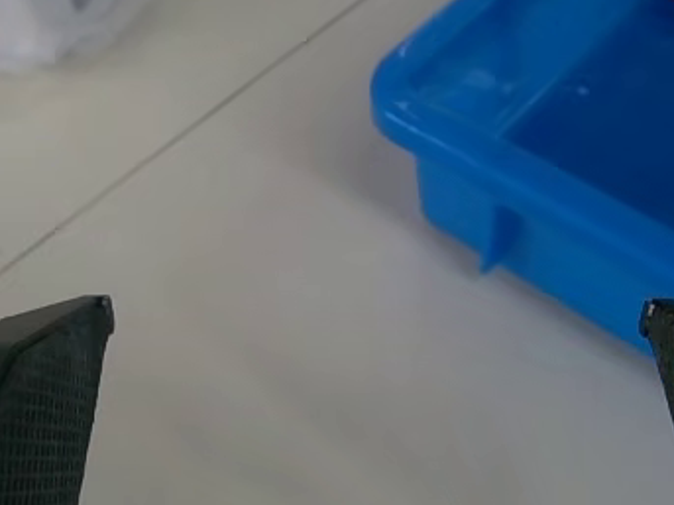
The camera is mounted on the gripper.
Input: Tell me how far into the scene the spot at (168, 168) sits, measured from the camera.
(A) 538 mm
(B) 1975 mm
(C) 281 mm
(D) 1031 mm
Output: (C)
Input: How far apart are the spot at (450, 162) and the spot at (162, 224) in real space, point to point?
(A) 110 mm
(B) 237 mm
(C) 51 mm
(D) 24 mm
Output: (A)
Input: Measure the spot at (598, 203) to the spot at (559, 372), straight line.
(A) 16 mm
(B) 25 mm
(C) 38 mm
(D) 59 mm
Output: (D)
Input: Work out how far the spot at (2, 34) is from the camera's viewpoint.
(A) 275 mm
(B) 65 mm
(C) 105 mm
(D) 170 mm
Output: (A)
